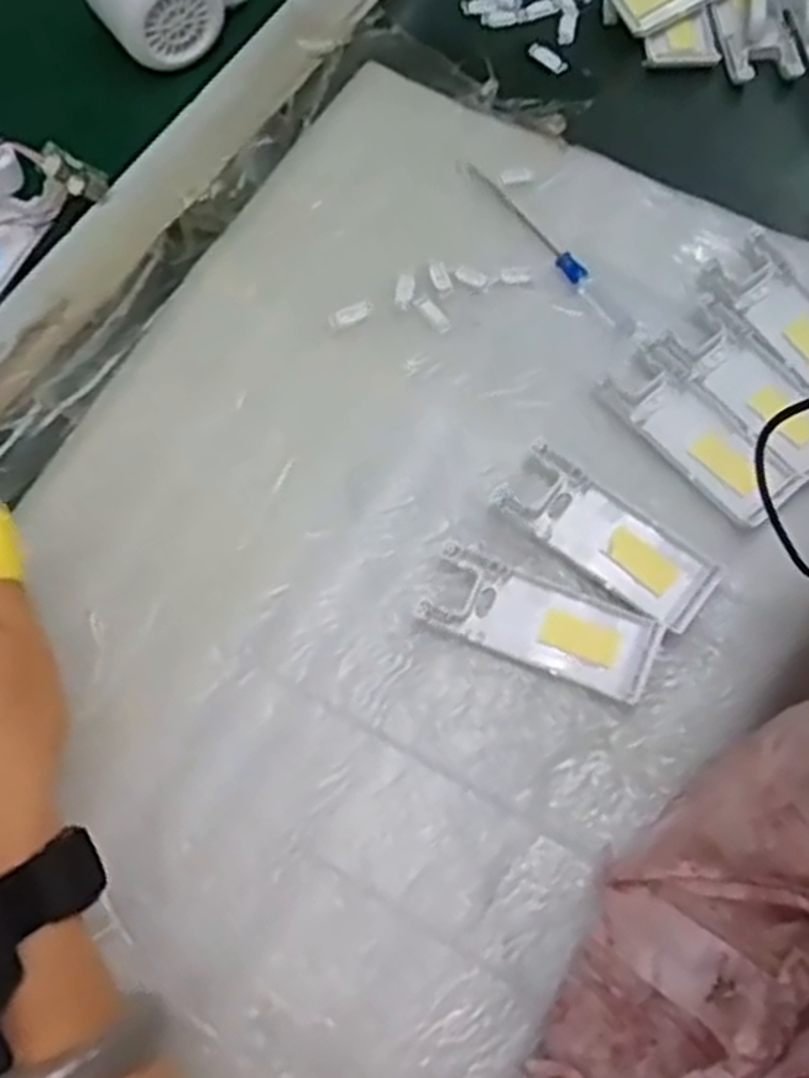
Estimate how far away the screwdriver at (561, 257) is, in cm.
50.2
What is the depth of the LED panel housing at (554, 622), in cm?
43.7
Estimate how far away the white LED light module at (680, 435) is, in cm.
46.9
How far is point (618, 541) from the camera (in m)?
0.442
